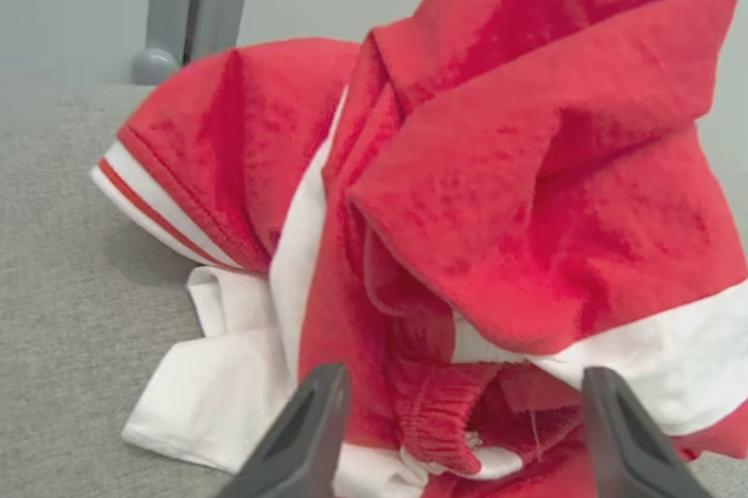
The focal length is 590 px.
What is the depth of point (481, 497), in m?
0.170
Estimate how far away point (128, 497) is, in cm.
16.6
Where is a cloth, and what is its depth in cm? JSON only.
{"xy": [438, 194], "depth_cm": 12.6}
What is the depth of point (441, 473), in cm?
16.7
